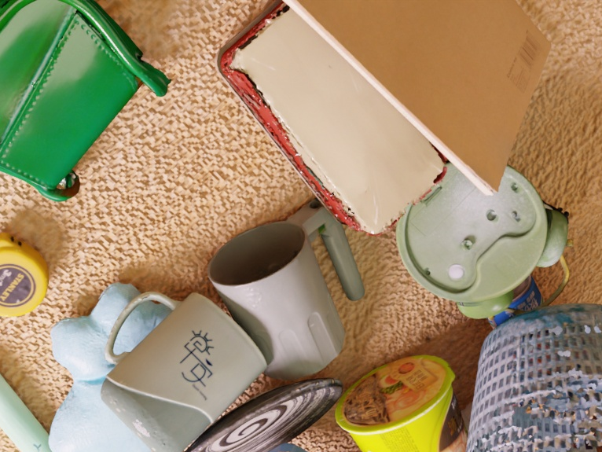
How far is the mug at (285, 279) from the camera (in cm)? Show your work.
Edge pixels: (247, 229), (329, 364)
Real size ≈ 12.9 cm
Apparent size = √((329 − 247)² + (364 − 229)²) = 158 px
Focal length ≈ 720 px
Distance from the camera = focal length × real size ÷ apparent size = 720 × 12.9 ÷ 158 = 58.8 cm
